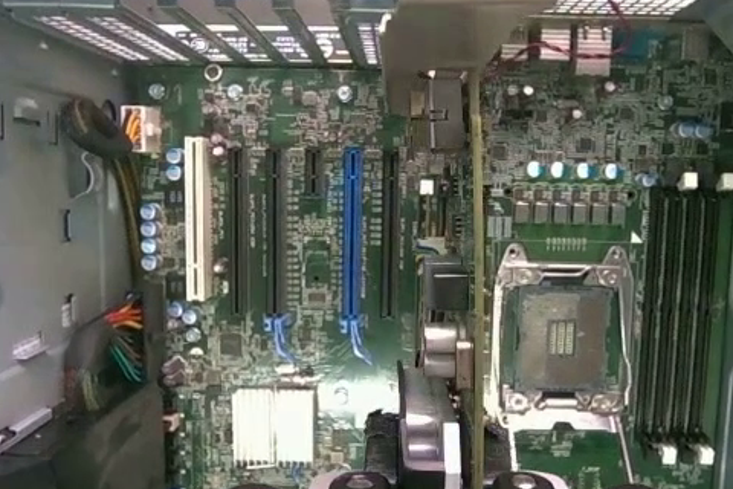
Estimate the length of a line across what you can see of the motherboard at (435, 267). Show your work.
Real size ≈ 31.5 cm
Edge pixels: (144, 265), (726, 269)
Size in the image = √((726 - 144)² + (269 - 265)²) = 582 px
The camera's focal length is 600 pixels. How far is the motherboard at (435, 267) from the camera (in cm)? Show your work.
Distance from the camera = focal length · real size / size in the image = 600 · 31.5 / 582 = 32.5 cm
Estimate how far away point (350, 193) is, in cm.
31.8
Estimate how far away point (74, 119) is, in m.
0.256
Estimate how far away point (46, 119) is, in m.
0.251
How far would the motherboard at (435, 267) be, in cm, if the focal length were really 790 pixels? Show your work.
Distance from the camera = focal length · real size / size in the image = 790 · 31.5 / 582 = 42.8 cm
